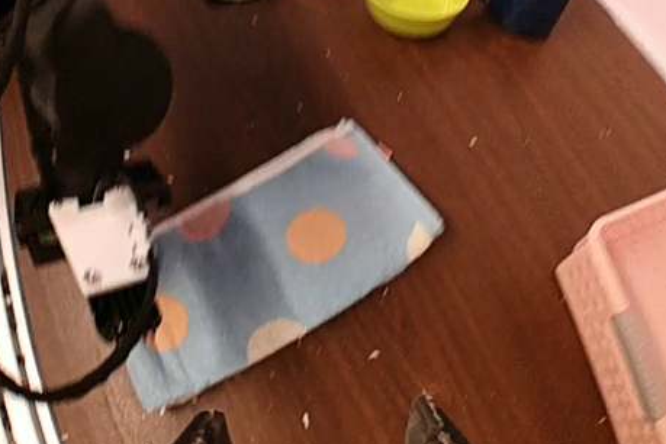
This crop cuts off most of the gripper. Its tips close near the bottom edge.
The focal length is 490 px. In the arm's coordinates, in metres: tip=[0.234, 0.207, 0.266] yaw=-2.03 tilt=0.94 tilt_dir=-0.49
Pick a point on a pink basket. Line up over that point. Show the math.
Pink basket: at (663, 283)
Where the gripper would land: (305, 431)
Error right in the picture ≈ 0.321 m
Error up in the picture ≈ 0.088 m
Picture right, in the arm's axes = (cos(yaw), sin(yaw)) = (cos(-2.03), sin(-2.03)) = (-0.443, -0.896)
Picture up, in the arm's axes = (-sin(yaw), cos(yaw)) = (0.896, -0.443)
Move = error right * picture right + error up * picture up = 0.321 * (-0.443, -0.896) + 0.088 * (0.896, -0.443) = (-0.063, -0.327) m
Goal = tip + move = (0.234, 0.207) + (-0.063, -0.327) = (0.171, -0.120) m
Distance to move = sqrt((-0.063)^2 + (-0.327)^2) = 0.333 m
Lined up to begin with (within 0.02 m)? 0.333 >= 0.02, so no
